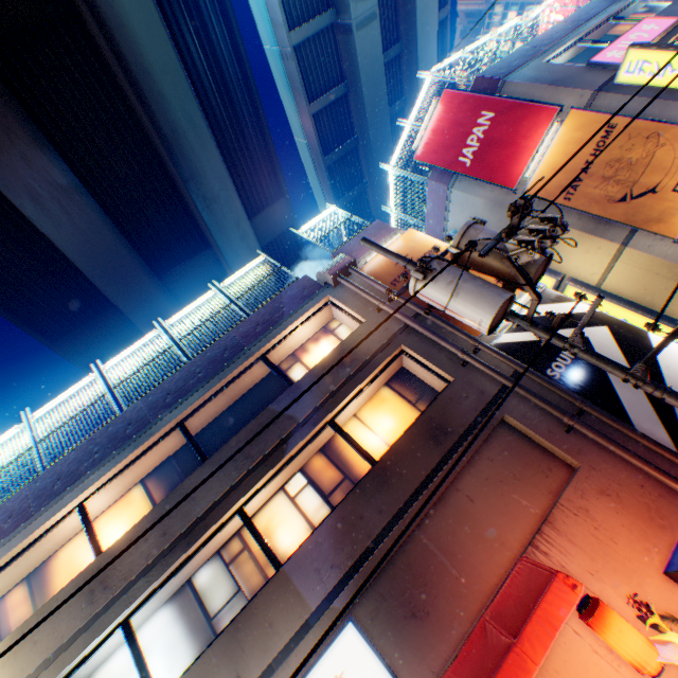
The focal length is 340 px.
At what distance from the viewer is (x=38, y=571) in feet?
27.1

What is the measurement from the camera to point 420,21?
71.5ft

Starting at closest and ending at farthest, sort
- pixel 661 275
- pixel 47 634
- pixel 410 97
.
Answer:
pixel 47 634, pixel 661 275, pixel 410 97

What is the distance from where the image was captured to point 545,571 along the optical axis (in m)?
5.36

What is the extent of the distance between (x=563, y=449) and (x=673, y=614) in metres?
2.74

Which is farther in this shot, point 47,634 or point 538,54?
point 538,54

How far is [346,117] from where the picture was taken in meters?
23.6

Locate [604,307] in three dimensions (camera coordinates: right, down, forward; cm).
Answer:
(886, -104, 1132)

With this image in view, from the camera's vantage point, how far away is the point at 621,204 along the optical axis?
9867 mm

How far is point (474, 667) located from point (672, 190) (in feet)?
39.8

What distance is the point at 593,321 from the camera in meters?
8.49

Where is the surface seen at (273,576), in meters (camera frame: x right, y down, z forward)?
(-1.26, 4.59, 6.54)

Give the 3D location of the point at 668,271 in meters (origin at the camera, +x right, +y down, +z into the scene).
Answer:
(9.32, -1.90, 9.58)

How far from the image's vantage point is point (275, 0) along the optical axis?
17094mm

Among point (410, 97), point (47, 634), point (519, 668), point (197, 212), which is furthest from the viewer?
point (410, 97)

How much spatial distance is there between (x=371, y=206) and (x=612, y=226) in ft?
72.3

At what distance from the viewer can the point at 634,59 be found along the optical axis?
9.83 metres

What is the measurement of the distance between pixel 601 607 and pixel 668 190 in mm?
10426

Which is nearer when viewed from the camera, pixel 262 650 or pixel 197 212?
pixel 262 650

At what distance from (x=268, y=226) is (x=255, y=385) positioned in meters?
17.6

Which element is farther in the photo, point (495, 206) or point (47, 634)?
point (495, 206)

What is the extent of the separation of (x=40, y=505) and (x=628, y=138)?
1840cm

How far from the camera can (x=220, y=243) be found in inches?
847
